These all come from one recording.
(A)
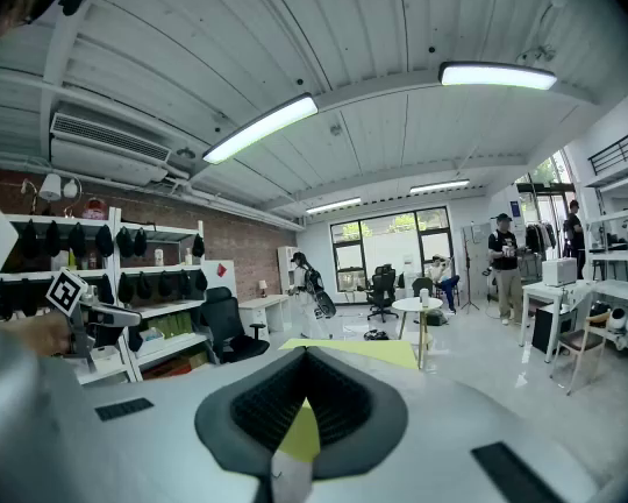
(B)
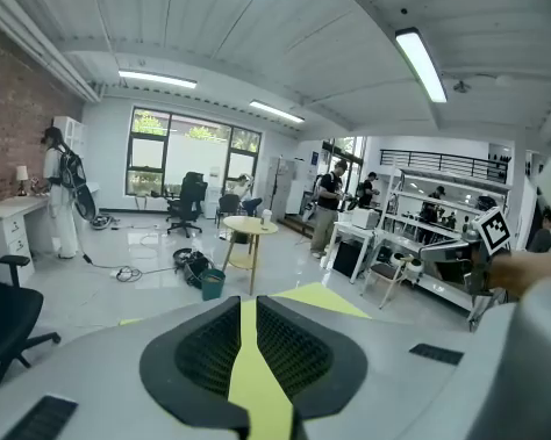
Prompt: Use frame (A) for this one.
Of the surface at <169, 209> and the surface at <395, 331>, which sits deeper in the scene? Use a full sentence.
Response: Comparing the surface at <395, 331> and the surface at <169, 209>, the more distant object is the surface at <395, 331>.

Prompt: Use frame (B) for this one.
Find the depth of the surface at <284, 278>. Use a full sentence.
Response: In camera coordinates, the surface at <284, 278> has a depth of 315 cm.

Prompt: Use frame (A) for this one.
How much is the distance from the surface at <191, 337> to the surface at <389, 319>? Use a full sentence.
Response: The distance from the surface at <191, 337> to the surface at <389, 319> is 471 cm.

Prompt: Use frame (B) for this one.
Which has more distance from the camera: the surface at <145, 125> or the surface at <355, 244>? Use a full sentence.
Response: Comparing how far the surface at <355, 244> and the surface at <145, 125> are from the camera, the farther is the surface at <145, 125>.

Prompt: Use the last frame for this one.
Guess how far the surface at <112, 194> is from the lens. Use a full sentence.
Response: The camera sees the surface at <112, 194> at a depth of 423 cm.

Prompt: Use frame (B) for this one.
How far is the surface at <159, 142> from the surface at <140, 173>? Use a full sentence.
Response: From the surface at <159, 142> to the surface at <140, 173> it is 126 cm.

